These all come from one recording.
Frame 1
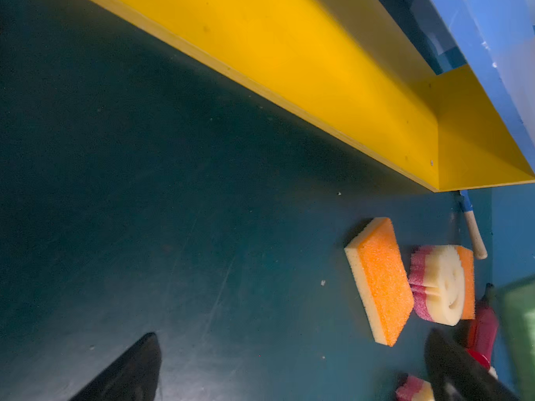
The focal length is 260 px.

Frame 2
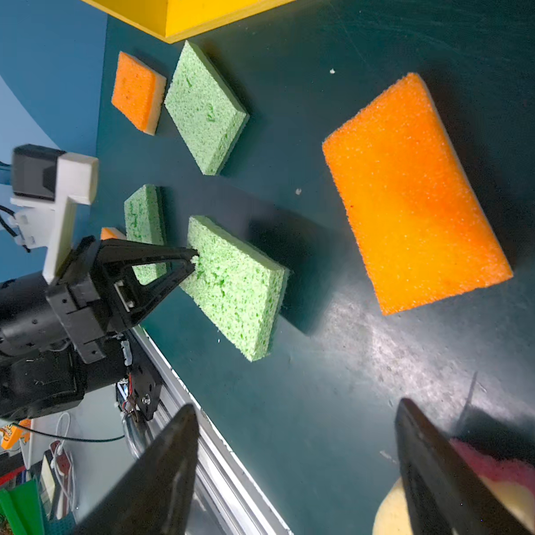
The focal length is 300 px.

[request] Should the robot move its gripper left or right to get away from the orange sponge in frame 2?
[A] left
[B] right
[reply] [A] left
